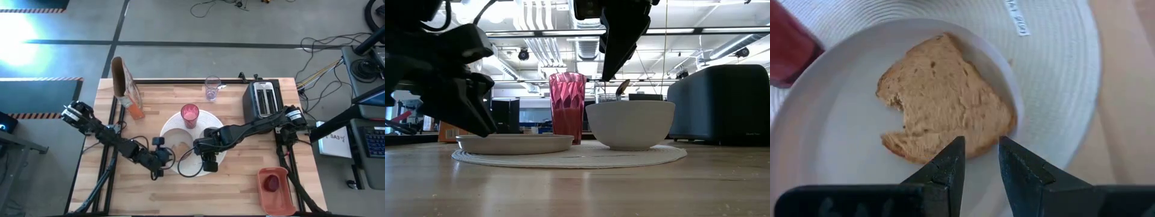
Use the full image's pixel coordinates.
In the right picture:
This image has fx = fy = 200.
<question>How far back from the lens is the small white plate seen at (830, 138)? (in inches) Roughly is fine.</question>
<answer>6in</answer>
<question>What is the depth value of pixel (873, 116)? (in inches) Roughly is fine.</question>
<answer>6in</answer>
<question>What's the distance to pixel (1049, 97) from the camera position? (in inches) Roughly is fine.</question>
<answer>6in</answer>
<question>What distance is pixel (881, 128) from the camera at? (in inches) Roughly is fine.</question>
<answer>6in</answer>
